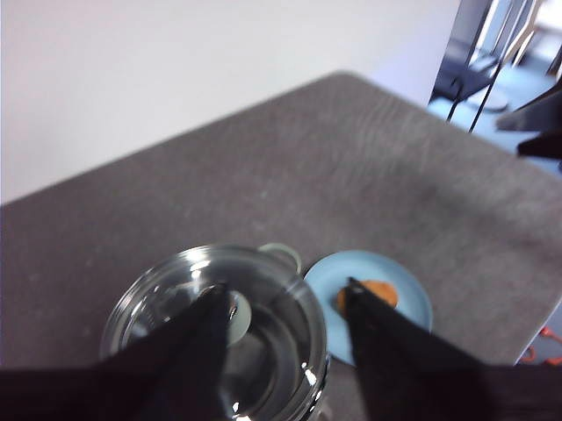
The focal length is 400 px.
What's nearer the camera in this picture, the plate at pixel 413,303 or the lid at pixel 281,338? The lid
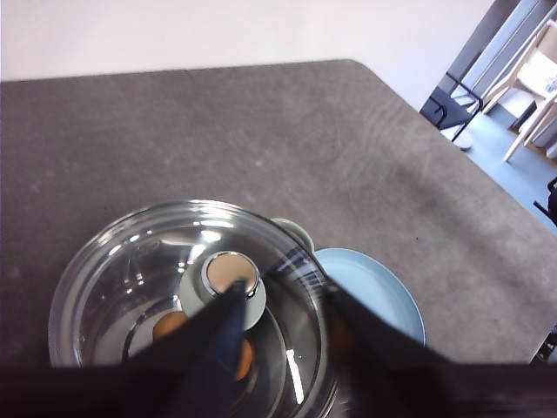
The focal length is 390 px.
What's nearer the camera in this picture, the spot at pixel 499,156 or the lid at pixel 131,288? The lid at pixel 131,288
